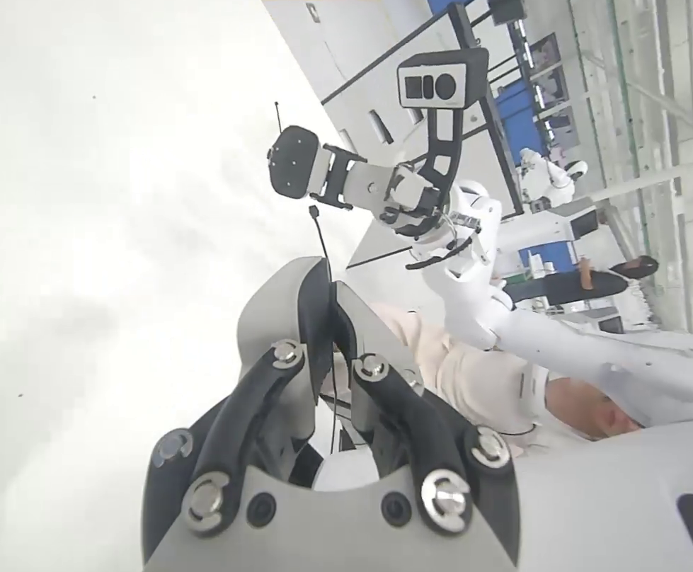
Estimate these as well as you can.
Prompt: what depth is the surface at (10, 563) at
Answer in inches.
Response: The depth is 7 inches.

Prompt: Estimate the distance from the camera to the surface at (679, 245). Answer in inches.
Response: I'd say 156 inches.

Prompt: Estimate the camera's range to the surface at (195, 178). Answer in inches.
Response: 15 inches, roughly.

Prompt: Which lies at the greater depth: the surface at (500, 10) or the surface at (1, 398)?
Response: The surface at (500, 10), I'd say.

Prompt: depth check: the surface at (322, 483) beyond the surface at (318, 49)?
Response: No.

